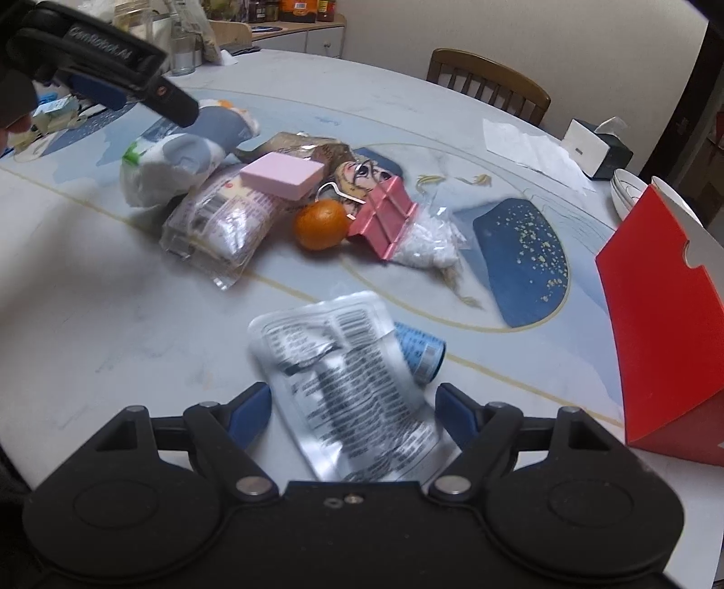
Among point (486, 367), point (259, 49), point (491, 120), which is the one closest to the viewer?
point (486, 367)

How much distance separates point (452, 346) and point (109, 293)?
0.226 meters

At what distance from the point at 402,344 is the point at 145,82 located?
174 mm

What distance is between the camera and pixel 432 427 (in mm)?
161

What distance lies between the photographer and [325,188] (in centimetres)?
23.5

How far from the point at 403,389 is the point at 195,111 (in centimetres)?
18.8

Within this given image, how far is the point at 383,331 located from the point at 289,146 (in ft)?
0.533

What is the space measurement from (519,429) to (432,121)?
17.82 inches

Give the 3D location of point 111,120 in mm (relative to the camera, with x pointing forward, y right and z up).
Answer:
(334, -351, 273)

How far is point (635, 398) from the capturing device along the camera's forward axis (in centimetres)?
17.8

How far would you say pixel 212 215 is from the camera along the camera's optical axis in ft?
0.594

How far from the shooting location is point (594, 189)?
41.1 cm

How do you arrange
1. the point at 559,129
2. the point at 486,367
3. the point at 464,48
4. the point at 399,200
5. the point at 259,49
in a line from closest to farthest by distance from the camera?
the point at 486,367, the point at 399,200, the point at 259,49, the point at 464,48, the point at 559,129

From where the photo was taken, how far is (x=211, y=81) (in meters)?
0.434

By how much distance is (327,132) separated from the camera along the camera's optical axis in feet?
1.121

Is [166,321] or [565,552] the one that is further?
[166,321]

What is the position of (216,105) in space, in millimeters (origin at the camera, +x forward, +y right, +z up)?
(205, -104, 154)

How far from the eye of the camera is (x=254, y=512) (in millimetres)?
49

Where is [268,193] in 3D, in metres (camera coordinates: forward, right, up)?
(0.194, -0.053, 0.071)

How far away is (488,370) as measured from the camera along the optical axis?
0.194 m

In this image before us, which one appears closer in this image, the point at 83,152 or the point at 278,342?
the point at 278,342

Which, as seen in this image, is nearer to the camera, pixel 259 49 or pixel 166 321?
pixel 166 321

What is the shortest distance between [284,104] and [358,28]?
995mm
